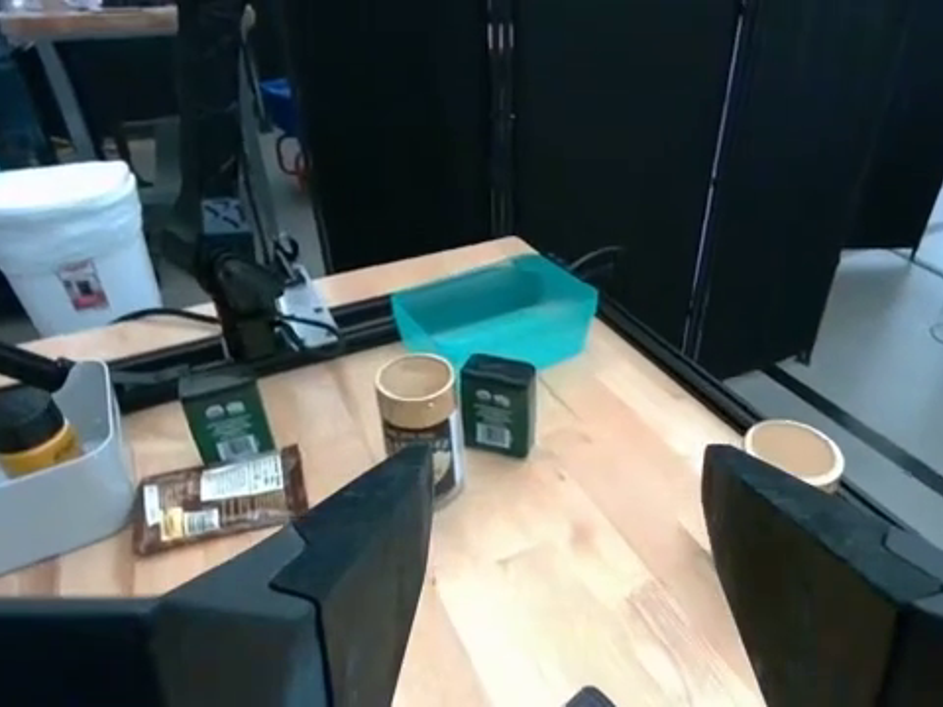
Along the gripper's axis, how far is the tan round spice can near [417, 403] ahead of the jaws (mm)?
Estimated 300mm.
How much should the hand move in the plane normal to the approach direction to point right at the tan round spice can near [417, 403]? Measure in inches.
Move 3in to the left and 5in down.
